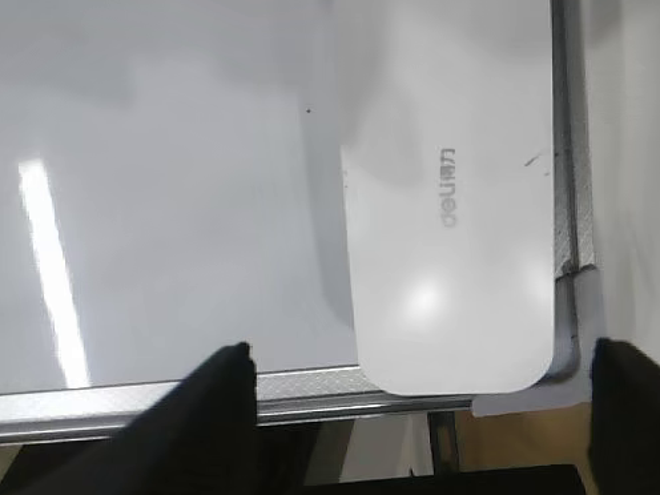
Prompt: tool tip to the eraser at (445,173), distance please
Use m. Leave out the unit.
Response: 0.090

